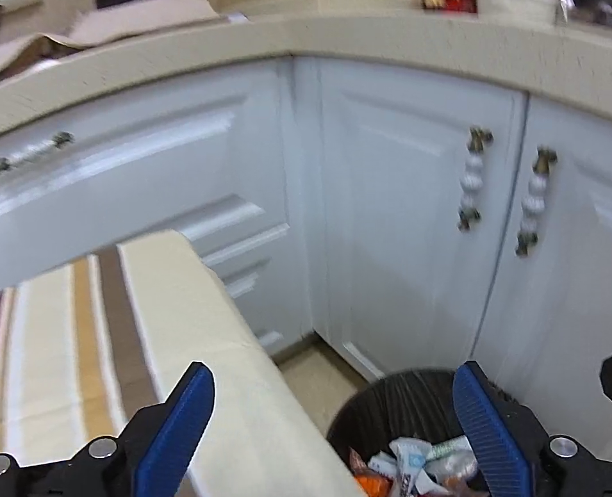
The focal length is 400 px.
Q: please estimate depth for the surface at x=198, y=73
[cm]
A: approx. 51.5cm
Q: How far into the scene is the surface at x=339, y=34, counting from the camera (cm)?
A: approx. 45.7cm
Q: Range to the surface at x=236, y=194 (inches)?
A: approx. 25.7in
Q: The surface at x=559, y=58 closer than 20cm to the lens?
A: no
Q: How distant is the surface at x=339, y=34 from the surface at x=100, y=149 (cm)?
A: approx. 35.5cm
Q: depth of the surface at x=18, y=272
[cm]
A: approx. 46.7cm
